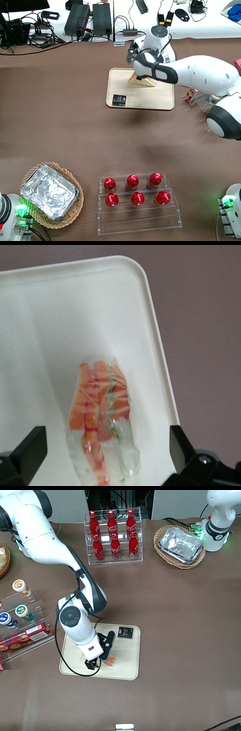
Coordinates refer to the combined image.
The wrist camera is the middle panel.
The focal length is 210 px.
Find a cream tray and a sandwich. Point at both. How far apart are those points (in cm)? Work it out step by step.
Cream tray: pixel (55, 306), depth ≈ 24.8 cm
Sandwich: pixel (101, 415), depth ≈ 17.5 cm
Gap across the image ≈ 12.5 cm
Depth gap = 24.8 − 17.5 = 7.3 cm
Total distance = √(gap across the image² + depth gap²) = √(12.5² + 7.3²) = 14.5 cm
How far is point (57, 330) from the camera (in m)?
0.245
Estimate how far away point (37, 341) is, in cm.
24.1
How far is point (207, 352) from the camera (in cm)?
26.9
